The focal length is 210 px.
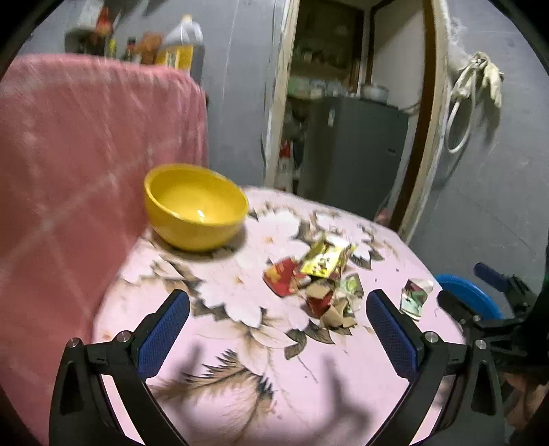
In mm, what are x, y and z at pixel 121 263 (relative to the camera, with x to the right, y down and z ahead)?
(-183, 39, 199)

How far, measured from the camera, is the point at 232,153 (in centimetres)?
66.3

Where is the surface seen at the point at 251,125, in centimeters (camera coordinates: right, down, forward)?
(-7.8, -34.3, 62.3)

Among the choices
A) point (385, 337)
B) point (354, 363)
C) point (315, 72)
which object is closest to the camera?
point (385, 337)

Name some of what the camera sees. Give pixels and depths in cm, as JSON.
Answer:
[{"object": "torn wrappers", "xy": [324, 260], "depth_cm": 25.2}, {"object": "yellow bowl", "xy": [196, 206], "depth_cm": 30.9}]

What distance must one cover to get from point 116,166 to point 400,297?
388 millimetres

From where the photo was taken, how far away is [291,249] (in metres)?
0.294

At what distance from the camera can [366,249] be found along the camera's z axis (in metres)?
0.313

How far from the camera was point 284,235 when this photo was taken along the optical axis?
312 mm

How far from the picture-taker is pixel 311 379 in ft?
0.462

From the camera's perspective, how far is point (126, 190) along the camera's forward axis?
0.664ft

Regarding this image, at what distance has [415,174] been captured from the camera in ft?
2.709

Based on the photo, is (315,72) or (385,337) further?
(315,72)

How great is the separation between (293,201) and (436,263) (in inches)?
35.36

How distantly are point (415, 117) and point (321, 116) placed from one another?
1.981 feet

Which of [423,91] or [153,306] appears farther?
[423,91]

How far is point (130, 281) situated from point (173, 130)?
27.1 cm

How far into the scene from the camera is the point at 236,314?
0.618ft
